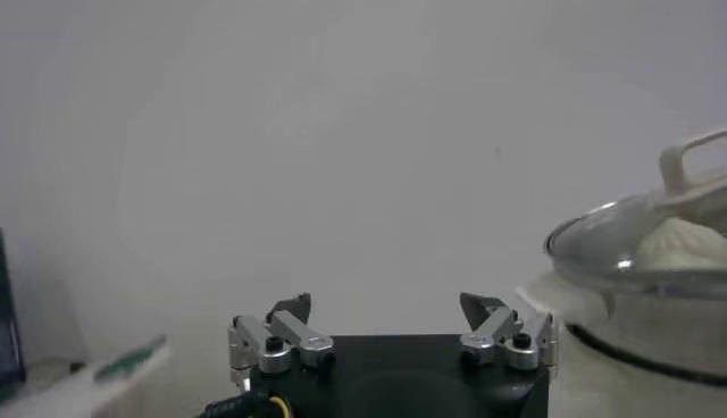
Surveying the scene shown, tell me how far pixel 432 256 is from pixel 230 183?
0.365 m

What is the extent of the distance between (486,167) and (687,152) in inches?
12.40

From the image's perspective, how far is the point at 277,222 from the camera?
2.087ft

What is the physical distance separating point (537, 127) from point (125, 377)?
0.676 meters

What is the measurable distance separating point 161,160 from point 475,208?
1.782ft

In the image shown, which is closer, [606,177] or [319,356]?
[319,356]

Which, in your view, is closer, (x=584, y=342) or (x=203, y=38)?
(x=584, y=342)

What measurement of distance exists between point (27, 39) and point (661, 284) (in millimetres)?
962

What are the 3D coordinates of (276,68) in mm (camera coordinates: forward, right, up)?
(627, -153, 242)

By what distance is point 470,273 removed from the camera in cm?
61.9

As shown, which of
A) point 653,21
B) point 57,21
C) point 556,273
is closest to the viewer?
point 556,273

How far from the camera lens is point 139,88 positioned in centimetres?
64.7

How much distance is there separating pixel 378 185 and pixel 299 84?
216 millimetres

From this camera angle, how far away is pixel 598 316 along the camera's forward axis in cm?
28.1

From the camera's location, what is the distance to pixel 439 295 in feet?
2.048

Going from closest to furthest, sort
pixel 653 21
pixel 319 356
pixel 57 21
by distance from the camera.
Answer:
pixel 319 356, pixel 653 21, pixel 57 21

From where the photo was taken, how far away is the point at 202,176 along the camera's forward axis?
64.2 centimetres

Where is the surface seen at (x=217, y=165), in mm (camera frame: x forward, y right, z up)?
(639, -257, 81)

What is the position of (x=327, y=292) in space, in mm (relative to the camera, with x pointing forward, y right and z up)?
(636, -67, -136)

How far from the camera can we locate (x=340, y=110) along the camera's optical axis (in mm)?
620

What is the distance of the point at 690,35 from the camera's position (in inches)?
22.47

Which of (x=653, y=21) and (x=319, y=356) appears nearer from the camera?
(x=319, y=356)

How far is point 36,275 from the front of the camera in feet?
2.198
